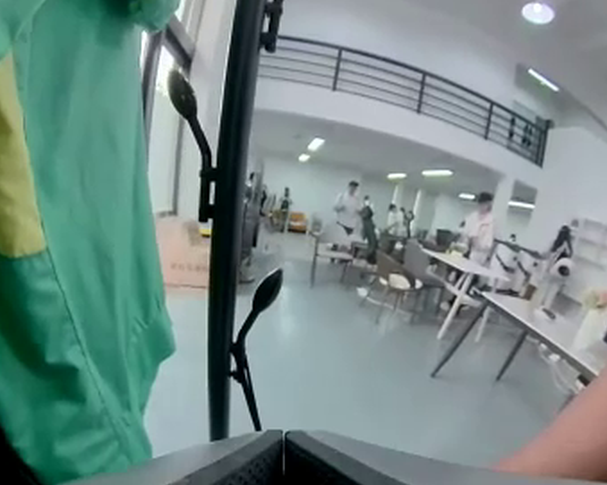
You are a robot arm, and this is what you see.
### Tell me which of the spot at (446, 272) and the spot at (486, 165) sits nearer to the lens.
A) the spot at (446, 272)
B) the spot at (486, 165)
A)

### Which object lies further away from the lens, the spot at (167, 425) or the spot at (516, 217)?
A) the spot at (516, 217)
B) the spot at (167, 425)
A)

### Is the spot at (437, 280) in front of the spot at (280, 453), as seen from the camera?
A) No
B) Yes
A)

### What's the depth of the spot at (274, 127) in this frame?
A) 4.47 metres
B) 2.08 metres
A)

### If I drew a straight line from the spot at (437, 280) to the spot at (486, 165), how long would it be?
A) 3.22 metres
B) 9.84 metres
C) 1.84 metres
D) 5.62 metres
A)

